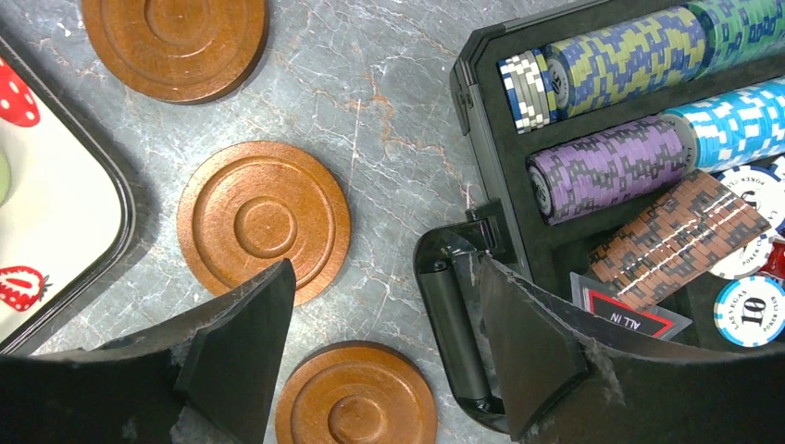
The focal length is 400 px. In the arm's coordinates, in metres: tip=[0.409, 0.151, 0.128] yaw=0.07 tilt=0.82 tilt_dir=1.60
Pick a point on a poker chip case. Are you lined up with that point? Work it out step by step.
Poker chip case: at (505, 235)
Where the gripper would land if it went straight down: (380, 236)
Gap right in the image ≈ 0.067 m
Gap up in the image ≈ 0.005 m
Image right, in the arm's axes = (cos(yaw), sin(yaw)) = (cos(0.07), sin(0.07)) = (0.998, 0.070)
Image up, in the arm's axes = (-sin(yaw), cos(yaw)) = (-0.070, 0.998)
Move = gap right × image right + gap up × image up = 0.067 × (0.998, 0.070) + 0.005 × (-0.070, 0.998) = (0.067, 0.010) m
Target = tip + move = (0.409, 0.151) + (0.067, 0.010) = (0.476, 0.161) m
Distance to move = √(0.067² + 0.010²) = 0.068 m
Lined up (within 0.02 m)? 0.068 ≥ 0.02, so no
